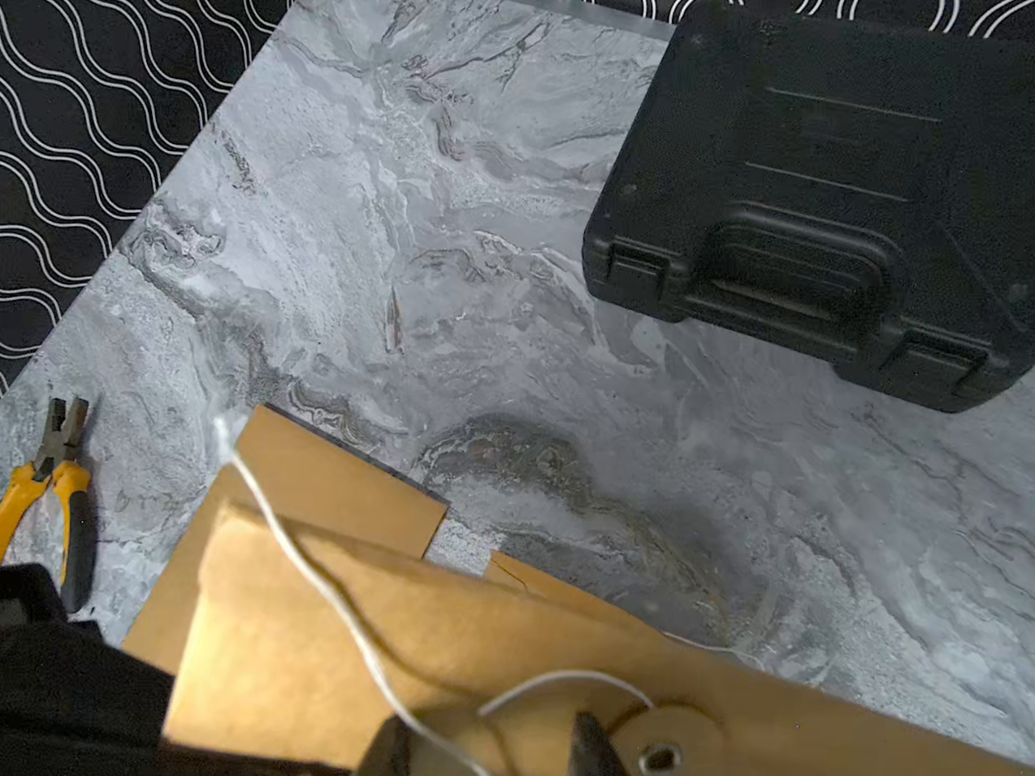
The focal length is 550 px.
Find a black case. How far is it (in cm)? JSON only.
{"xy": [842, 189], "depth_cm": 30.4}
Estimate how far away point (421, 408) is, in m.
0.395
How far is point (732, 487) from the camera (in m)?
0.334
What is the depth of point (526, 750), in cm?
9.9
